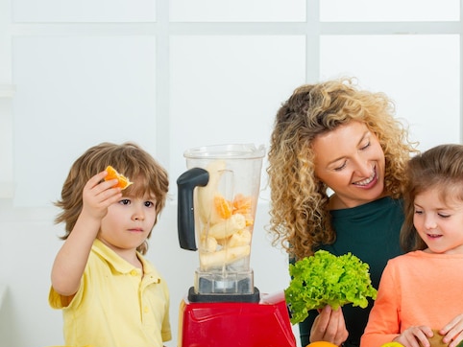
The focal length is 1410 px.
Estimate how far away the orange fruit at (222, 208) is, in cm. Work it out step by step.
Edges: (222, 196), (222, 219)
Actual span ≈ 3.8 cm
Span in the image = 219 - 196 = 23 px
Depth = focal length · actual span / span in the image = 1410 · 3.8 / 23 = 233.0 cm
